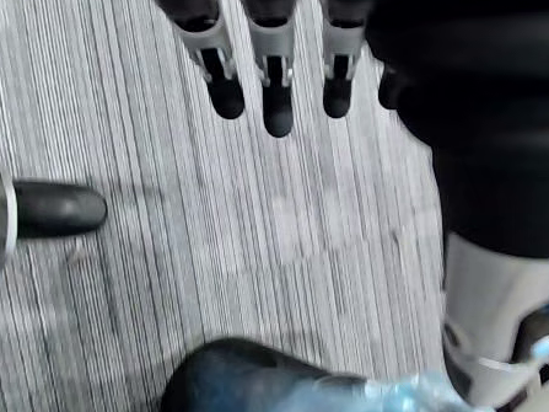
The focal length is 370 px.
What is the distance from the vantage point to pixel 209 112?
541 mm

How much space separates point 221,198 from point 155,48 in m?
0.22

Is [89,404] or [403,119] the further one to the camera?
[89,404]

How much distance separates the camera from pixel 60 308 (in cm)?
45.9

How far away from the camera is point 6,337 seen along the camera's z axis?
0.44 m

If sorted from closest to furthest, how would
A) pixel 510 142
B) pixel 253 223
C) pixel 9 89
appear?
1. pixel 510 142
2. pixel 9 89
3. pixel 253 223

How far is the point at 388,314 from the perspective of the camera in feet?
2.29

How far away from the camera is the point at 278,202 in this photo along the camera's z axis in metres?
0.59

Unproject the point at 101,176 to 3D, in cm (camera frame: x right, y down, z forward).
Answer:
(-21.1, -3.7, 47.9)

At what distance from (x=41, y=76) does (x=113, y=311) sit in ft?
0.95

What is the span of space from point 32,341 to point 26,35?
35.0 cm

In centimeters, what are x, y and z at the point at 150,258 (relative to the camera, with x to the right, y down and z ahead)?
(-15.9, 6.8, 50.1)

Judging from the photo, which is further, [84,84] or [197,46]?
[84,84]

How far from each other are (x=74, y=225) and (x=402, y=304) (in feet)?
1.90

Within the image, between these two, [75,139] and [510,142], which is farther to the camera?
[75,139]

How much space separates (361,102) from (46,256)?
544 mm

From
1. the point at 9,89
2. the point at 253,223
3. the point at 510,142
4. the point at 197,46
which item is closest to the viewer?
the point at 510,142

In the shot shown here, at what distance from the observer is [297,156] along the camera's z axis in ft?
1.99

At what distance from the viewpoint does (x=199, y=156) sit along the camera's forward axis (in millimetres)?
532

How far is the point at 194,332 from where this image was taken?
20.60 inches

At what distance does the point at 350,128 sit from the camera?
2.186ft

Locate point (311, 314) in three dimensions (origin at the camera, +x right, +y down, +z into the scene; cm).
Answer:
(6.2, 17.8, 61.1)

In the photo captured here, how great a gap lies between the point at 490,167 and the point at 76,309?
507mm
